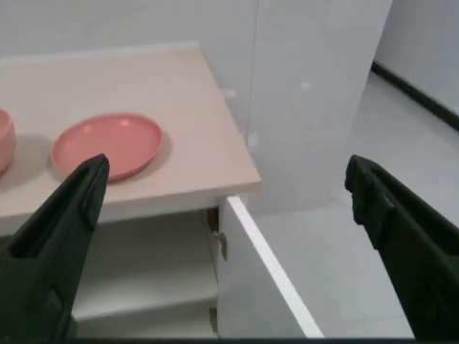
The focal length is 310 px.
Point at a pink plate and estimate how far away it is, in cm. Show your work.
Pixel: (123, 135)
Edges: (53, 146), (160, 146)
Span in pixels = 160 - 53 = 107 px
Physical span ≈ 16.5 cm
Distance from the camera = focal length · physical span / span in pixels = 310 · 16.5 / 107 = 47.8 cm
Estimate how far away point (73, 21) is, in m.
0.779
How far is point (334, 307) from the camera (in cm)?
103.6
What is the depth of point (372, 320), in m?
1.005
